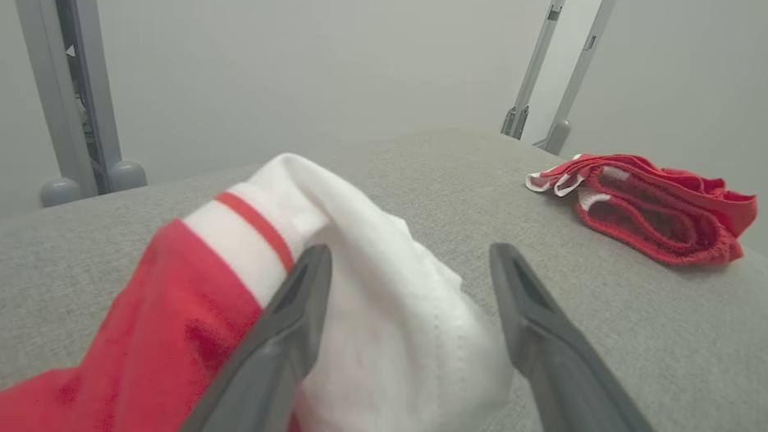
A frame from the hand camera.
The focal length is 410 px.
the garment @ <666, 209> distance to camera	0.301 m
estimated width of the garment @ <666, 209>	0.066 m
